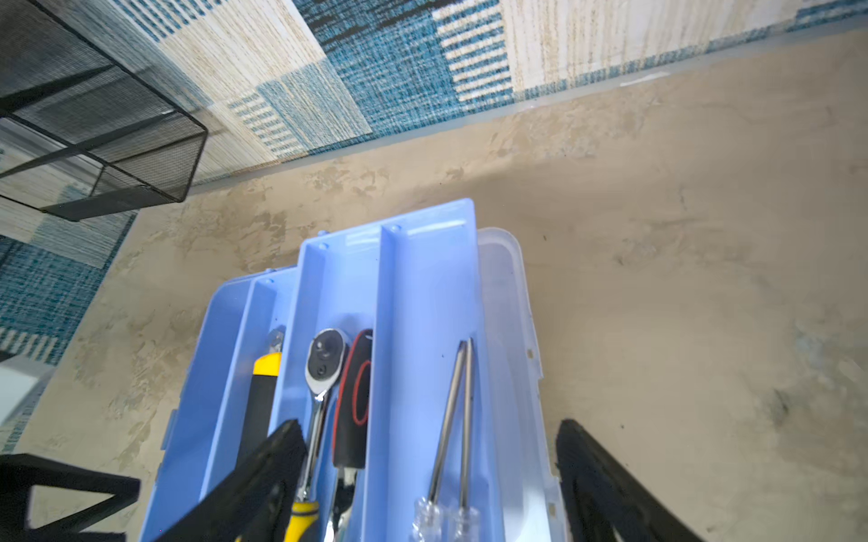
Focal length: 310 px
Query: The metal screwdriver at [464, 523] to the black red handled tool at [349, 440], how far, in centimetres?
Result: about 6.3 cm
